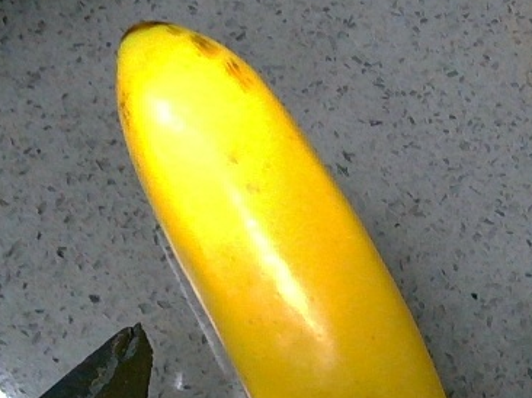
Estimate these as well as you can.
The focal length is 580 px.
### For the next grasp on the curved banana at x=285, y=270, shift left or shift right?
Left, I think.

